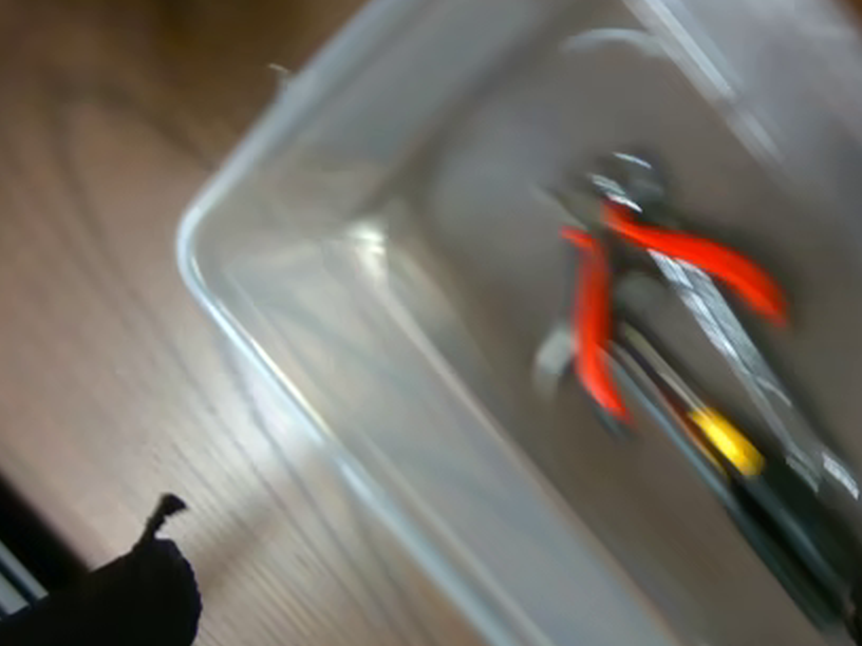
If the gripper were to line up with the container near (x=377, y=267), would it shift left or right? Left.
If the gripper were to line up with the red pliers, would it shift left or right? Right.
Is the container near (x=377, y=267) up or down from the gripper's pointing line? Down.
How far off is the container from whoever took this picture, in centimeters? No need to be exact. About 30 centimetres.
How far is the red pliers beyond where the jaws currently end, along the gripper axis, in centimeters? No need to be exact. About 19 centimetres.
